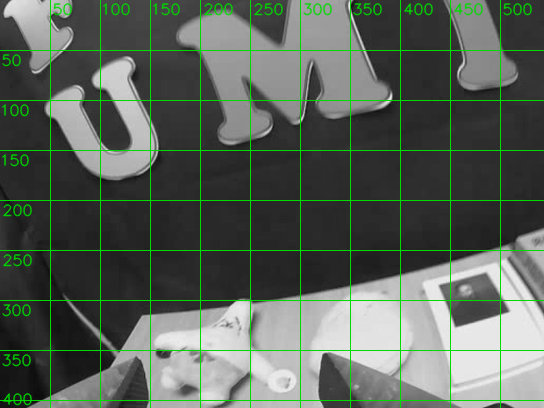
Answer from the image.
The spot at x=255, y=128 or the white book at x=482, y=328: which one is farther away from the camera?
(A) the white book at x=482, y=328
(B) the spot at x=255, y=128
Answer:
B
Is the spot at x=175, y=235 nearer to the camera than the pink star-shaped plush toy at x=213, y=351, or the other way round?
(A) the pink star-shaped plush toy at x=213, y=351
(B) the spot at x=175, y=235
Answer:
A
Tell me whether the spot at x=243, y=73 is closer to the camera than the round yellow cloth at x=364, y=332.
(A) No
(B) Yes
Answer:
A
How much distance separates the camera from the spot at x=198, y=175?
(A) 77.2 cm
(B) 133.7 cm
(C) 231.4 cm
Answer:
A
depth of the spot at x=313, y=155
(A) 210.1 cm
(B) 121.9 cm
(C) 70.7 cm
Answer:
C
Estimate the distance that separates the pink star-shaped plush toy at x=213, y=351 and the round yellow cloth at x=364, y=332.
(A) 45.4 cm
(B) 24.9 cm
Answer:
B
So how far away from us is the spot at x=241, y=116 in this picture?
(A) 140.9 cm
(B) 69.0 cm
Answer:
B
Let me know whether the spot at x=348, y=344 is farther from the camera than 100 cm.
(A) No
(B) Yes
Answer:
A
